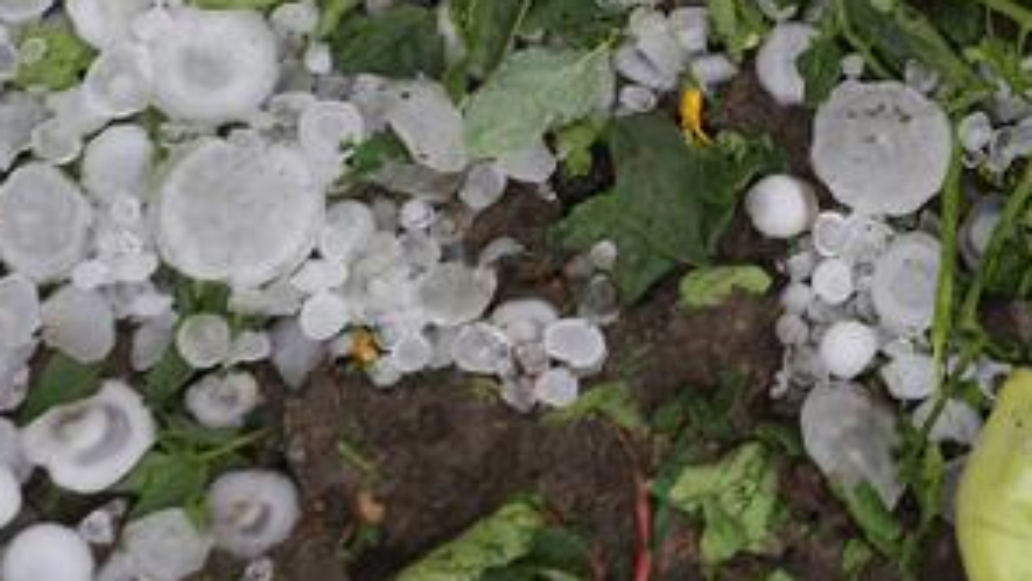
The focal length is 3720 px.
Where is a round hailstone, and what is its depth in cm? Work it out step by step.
Position in the image: (239, 211)
Opposite edges: (155, 225), (327, 197)
Apparent size = √((327 − 155)² + (225 − 197)²) = 174 px
Actual size ≈ 3.0 cm
Depth = focal length × actual size / apparent size = 3720 × 3.0 / 174 = 64.1 cm
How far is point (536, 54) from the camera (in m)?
0.663
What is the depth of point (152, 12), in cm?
66.0
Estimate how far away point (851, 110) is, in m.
0.667
